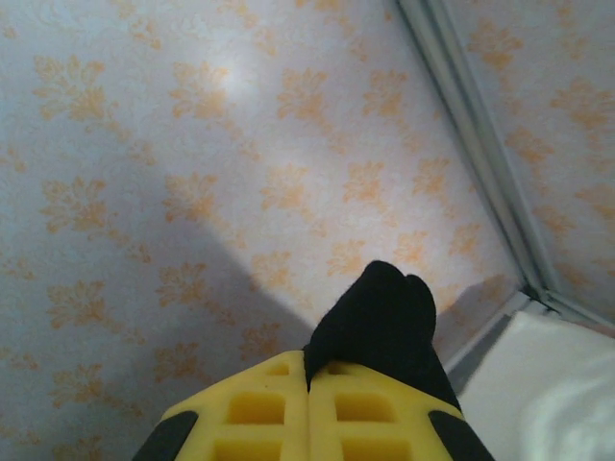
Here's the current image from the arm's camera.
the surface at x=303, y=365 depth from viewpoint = 3.2 inches.
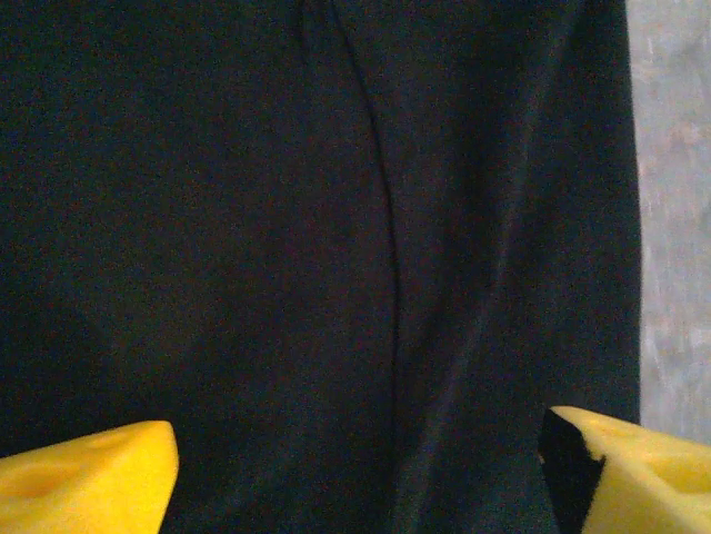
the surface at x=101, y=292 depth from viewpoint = 3.8 inches.
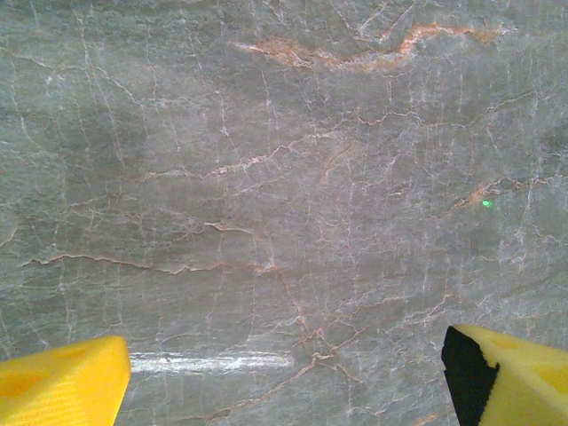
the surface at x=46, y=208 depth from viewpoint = 5.1 inches.
